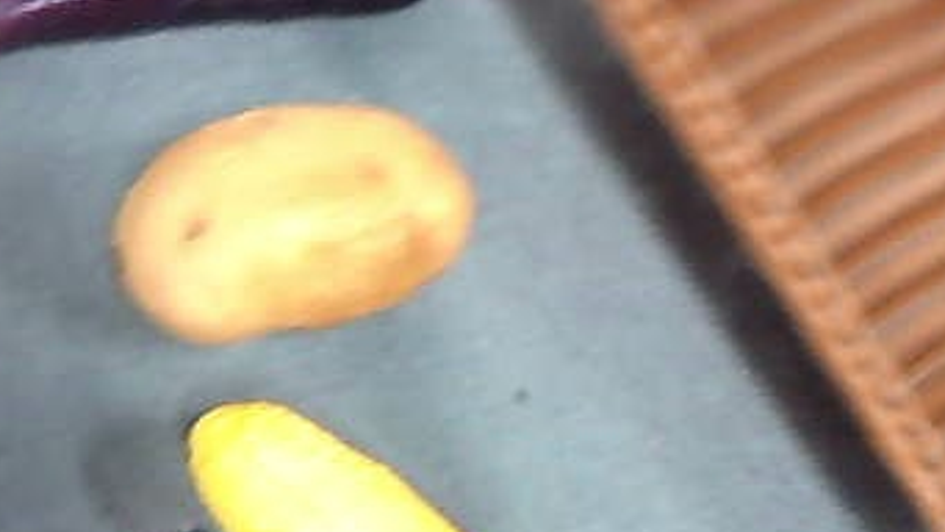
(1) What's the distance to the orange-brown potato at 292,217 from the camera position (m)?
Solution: 0.322 m
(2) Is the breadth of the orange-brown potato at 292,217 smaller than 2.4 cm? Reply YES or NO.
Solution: NO
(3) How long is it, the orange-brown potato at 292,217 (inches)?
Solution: 3.7 in
